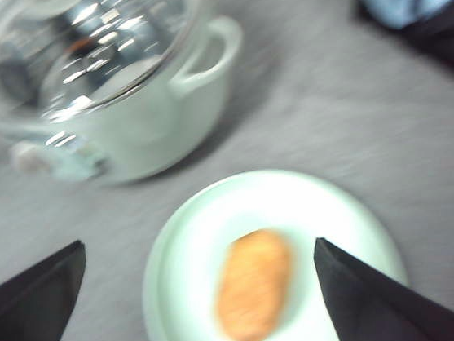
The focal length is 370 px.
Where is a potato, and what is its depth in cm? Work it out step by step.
Pixel: (254, 287)
Endpoints: (220, 277), (285, 295)
Apparent size = sqrt((285 - 220)**2 + (295 - 277)**2) = 67 px
Actual size ~ 5.0 cm
Depth = focal length * actual size / apparent size = 370 * 5.0 / 67 = 27.6 cm
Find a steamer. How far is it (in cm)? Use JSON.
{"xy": [145, 124], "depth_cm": 31.7}
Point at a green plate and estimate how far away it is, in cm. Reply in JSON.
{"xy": [201, 214], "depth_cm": 35.4}
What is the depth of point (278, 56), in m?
0.443
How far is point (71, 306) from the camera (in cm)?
11.3
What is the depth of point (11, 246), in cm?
40.8
